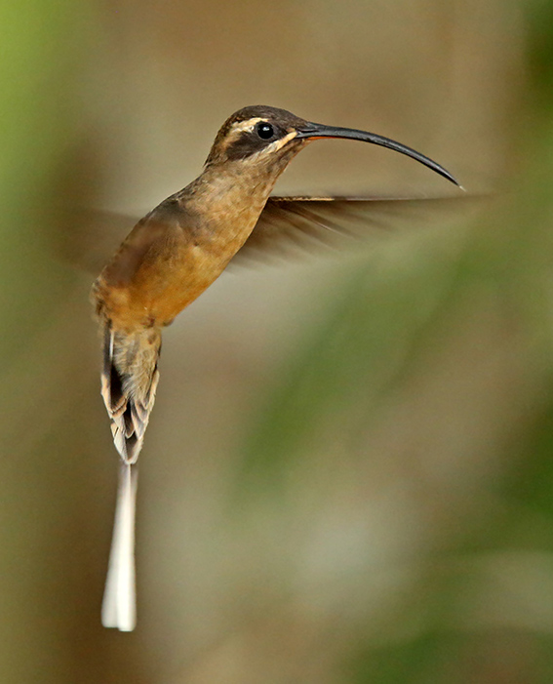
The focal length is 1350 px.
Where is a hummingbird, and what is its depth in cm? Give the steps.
Location: (189, 269)
Endpoints: (103, 624), (283, 109)
Size in the image = sqrt((283 - 103)^2 + (624 - 109)^2) = 546 px
True size ≈ 12.6 cm
Distance = focal length * true size / size in the image = 1350 * 12.6 / 546 = 31.2 cm
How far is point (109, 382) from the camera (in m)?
0.33
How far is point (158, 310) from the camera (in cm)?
32.2
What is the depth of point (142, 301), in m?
0.32
